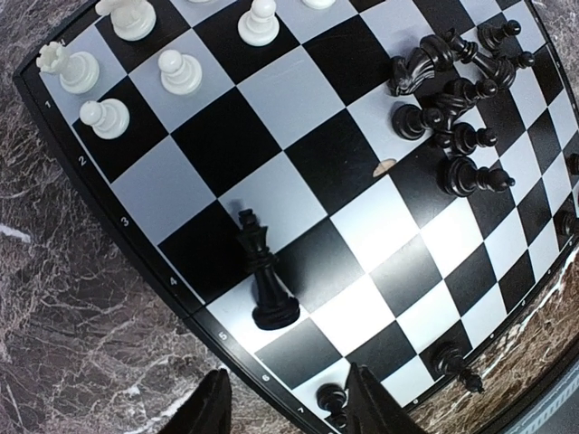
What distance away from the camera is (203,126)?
0.113 meters

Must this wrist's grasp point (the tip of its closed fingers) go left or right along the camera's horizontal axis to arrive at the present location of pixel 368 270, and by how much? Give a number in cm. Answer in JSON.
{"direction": "right", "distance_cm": 3.6}

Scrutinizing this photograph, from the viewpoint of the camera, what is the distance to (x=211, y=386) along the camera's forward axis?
3.09 inches

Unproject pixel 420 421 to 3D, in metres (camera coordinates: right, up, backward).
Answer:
(0.104, -0.153, -0.183)

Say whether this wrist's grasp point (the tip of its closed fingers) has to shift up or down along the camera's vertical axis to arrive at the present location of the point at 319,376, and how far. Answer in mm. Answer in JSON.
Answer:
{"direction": "down", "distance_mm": 25}

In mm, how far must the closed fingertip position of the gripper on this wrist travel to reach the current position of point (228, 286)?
49

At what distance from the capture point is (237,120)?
0.375ft

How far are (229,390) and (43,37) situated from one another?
18.1cm

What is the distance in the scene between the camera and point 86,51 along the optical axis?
99 millimetres

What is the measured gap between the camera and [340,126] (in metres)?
0.120

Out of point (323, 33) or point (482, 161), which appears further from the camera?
point (482, 161)

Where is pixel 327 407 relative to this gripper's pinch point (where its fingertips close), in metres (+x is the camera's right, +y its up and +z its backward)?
(0.021, -0.041, -0.043)

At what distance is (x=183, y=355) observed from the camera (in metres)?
0.147

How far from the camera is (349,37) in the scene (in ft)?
0.372

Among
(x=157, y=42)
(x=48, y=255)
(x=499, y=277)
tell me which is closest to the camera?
(x=157, y=42)

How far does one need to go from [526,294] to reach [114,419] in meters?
0.278

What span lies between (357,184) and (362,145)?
0.65 inches

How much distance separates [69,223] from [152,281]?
2.16 inches

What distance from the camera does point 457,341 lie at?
151mm

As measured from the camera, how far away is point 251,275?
126 mm

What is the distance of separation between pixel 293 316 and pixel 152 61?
0.119 m

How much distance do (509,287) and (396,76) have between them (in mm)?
141

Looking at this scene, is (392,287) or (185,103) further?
(392,287)

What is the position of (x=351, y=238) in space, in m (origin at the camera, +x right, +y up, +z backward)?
(0.030, -0.008, -0.129)

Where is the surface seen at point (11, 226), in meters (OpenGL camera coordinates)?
(-0.144, -0.004, -0.121)

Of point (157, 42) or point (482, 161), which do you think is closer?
point (157, 42)

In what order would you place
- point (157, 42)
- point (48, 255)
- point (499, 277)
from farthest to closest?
point (499, 277)
point (48, 255)
point (157, 42)
